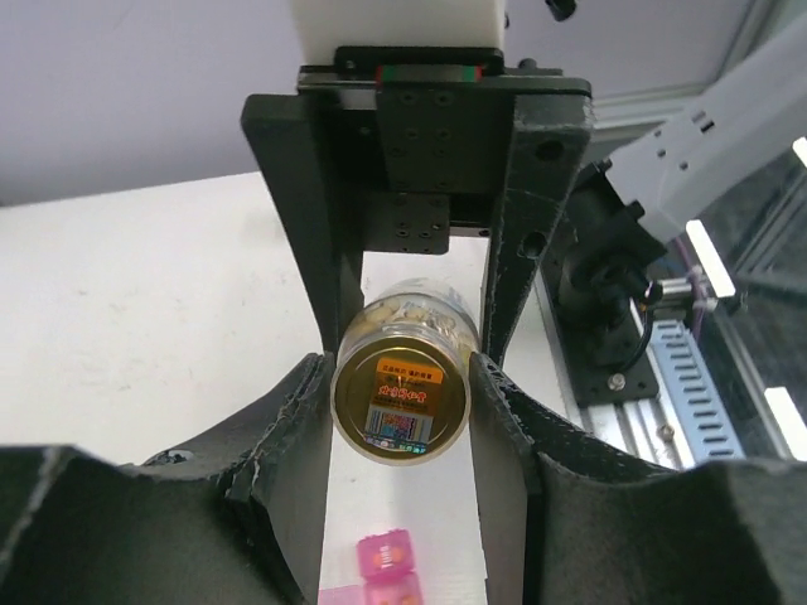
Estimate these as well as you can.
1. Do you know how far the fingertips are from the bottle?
About 0.4 in.
